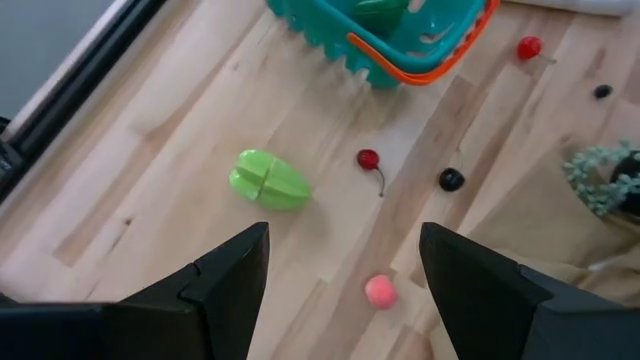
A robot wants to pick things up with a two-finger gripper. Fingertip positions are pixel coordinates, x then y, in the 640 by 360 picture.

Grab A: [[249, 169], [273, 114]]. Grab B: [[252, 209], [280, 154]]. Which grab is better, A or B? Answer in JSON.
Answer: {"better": "B", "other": "finger_hits_object"}

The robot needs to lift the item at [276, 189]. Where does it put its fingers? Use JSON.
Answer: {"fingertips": [[257, 214], [288, 155]]}

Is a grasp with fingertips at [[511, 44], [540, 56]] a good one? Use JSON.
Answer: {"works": true}

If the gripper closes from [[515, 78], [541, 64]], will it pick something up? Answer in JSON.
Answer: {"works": false, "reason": "misses"}

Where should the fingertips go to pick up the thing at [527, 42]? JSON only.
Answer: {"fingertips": [[513, 35], [538, 64]]}

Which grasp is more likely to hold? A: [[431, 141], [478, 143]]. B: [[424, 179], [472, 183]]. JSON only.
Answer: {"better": "B", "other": "misses"}

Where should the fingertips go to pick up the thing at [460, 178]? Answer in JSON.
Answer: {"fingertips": [[442, 160], [455, 201]]}

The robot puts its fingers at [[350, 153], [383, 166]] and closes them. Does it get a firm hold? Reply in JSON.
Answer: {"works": true}

